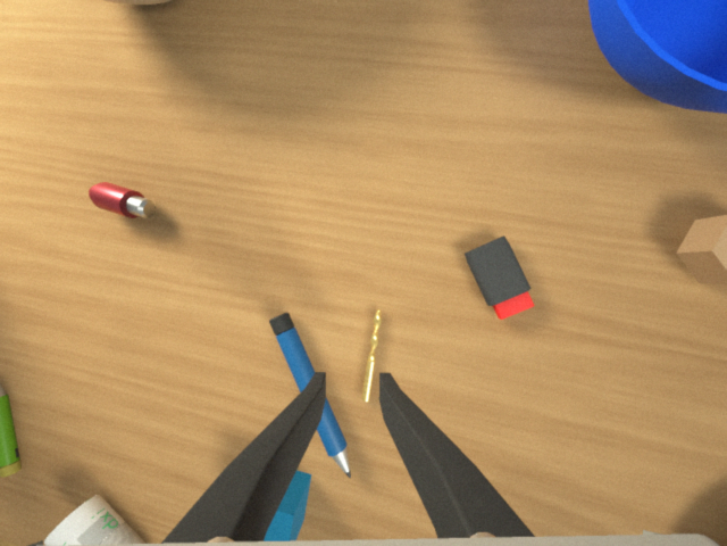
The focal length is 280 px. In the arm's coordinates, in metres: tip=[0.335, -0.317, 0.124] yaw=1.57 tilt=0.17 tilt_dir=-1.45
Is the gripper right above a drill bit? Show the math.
Drill bit: at (372, 358)
Spot straight below the gripper: (365, 355)
Error right in the image ≈ 0.005 m
Error up in the image ≈ -0.001 m
Image right, in the arm's axes = (cos(yaw), sin(yaw)) = (cos(1.57), sin(1.57)) = (0.001, 1.000)
Image up, in the arm's axes = (-sin(yaw), cos(yaw)) = (-1.000, 0.001)
Move = error right × image right + error up × image up = 0.005 × (0.001, 1.000) + (-0.001) × (-1.000, 0.001) = (0.001, 0.005) m
Goal = tip + move = (0.335, -0.317) + (0.001, 0.005) = (0.336, -0.312) m
Distance to move = √(0.001² + 0.005²) = 0.005 m
Lined up (within 0.02 m)? 0.005 < 0.02, so yes
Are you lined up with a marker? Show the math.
Marker: at (302, 375)
Spot straight below the gripper: (365, 355)
Error right in the image ≈ -0.041 m
Error up in the image ≈ -0.012 m
Image right, in the arm's axes = (cos(yaw), sin(yaw)) = (cos(1.57), sin(1.57)) = (0.001, 1.000)
Image up, in the arm's axes = (-sin(yaw), cos(yaw)) = (-1.000, 0.001)
Move = error right × image right + error up × image up = -0.041 × (0.001, 1.000) + (-0.012) × (-1.000, 0.001) = (0.012, -0.041) m
Goal = tip + move = (0.335, -0.317) + (0.012, -0.041) = (0.347, -0.358) m
Distance to move = √(0.012² + (-0.041)²) = 0.043 m
Lined up (within 0.02 m)? 0.043 ≥ 0.02, so no
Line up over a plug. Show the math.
Plug: at (500, 278)
Spot straight below the gripper: (365, 355)
Error right in the image ≈ 0.085 m
Error up in the image ≈ 0.057 m
Image right, in the arm's axes = (cos(yaw), sin(yaw)) = (cos(1.57), sin(1.57)) = (0.001, 1.000)
Image up, in the arm's axes = (-sin(yaw), cos(yaw)) = (-1.000, 0.001)
Move = error right × image right + error up × image up = 0.085 × (0.001, 1.000) + 0.057 × (-1.000, 0.001) = (-0.057, 0.085) m
Goal = tip + move = (0.335, -0.317) + (-0.057, 0.085) = (0.278, -0.232) m
Distance to move = √((-0.057)² + 0.085²) = 0.102 m
Lined up before the move (within 0.02 m)? 0.102 ≥ 0.02, so no
